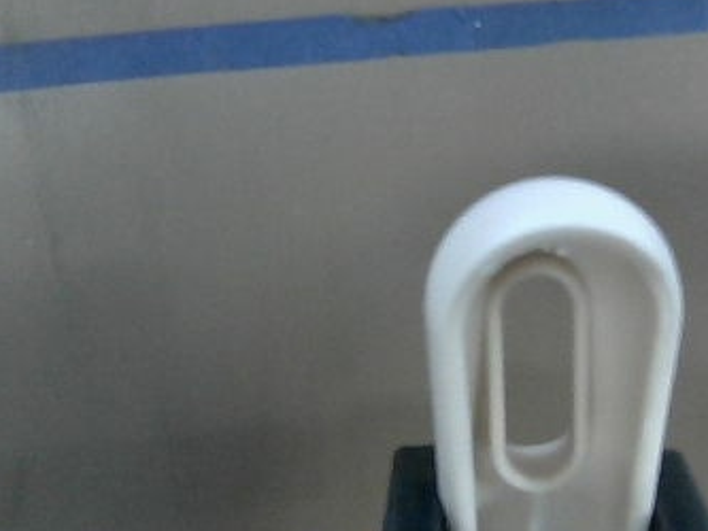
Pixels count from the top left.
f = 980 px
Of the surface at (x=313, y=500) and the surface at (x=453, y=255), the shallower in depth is the surface at (x=453, y=255).
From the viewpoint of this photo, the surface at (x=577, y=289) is 14.4cm away.
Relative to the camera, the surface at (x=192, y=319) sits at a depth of 22.7cm.
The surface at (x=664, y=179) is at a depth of 21.9cm.
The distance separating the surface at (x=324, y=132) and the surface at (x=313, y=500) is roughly 8.6cm.
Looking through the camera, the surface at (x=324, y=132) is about 21.9cm away.
